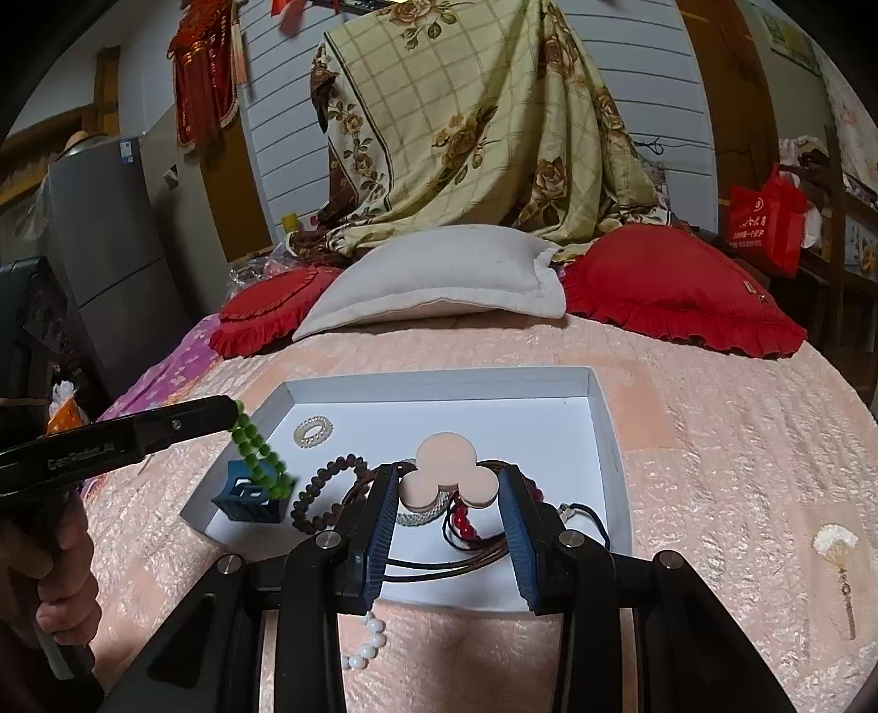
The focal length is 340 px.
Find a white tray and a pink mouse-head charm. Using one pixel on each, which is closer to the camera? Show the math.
White tray: pixel (544, 419), depth ≈ 28.2 cm
Pink mouse-head charm: pixel (446, 466), depth ≈ 12.6 cm
Depths: 12.6 < 28.2
Closer: pink mouse-head charm
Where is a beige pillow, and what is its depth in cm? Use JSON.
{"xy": [455, 268], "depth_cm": 43.1}
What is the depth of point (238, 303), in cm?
59.8
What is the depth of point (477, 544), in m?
0.19
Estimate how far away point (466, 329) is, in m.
0.45
